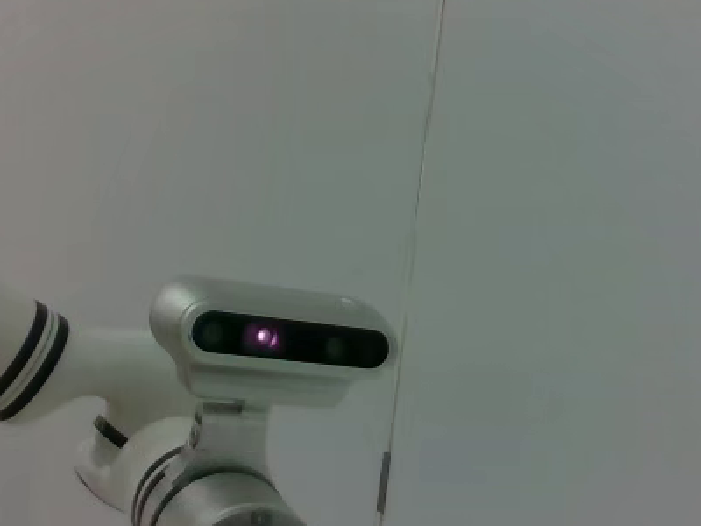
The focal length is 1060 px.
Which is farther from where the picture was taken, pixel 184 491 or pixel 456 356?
pixel 456 356

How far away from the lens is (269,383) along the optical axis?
43.7 centimetres

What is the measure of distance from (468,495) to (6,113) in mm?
407

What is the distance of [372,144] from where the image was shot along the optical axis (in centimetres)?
74.3

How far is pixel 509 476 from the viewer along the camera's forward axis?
74.8 centimetres

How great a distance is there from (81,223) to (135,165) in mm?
53

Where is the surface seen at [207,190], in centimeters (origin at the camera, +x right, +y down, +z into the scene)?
(-9.7, -4.9, 73.6)

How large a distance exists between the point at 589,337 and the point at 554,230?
0.08 metres

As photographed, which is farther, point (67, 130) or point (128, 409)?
point (67, 130)

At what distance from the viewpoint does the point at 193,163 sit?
0.74m

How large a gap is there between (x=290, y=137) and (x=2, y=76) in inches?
7.46

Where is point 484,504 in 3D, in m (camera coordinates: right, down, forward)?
(0.095, 0.172, 0.747)

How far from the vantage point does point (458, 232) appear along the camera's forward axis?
2.451 ft

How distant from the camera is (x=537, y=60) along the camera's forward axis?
2.464 ft

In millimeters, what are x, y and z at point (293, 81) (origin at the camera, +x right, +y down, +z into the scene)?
(-38, -124, 739)

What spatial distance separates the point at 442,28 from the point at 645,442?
330mm

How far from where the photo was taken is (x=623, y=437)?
2.477ft

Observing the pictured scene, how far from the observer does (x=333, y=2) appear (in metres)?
0.74

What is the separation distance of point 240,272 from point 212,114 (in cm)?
10.8

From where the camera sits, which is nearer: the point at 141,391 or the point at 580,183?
the point at 141,391

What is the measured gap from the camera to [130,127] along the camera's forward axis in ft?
2.41
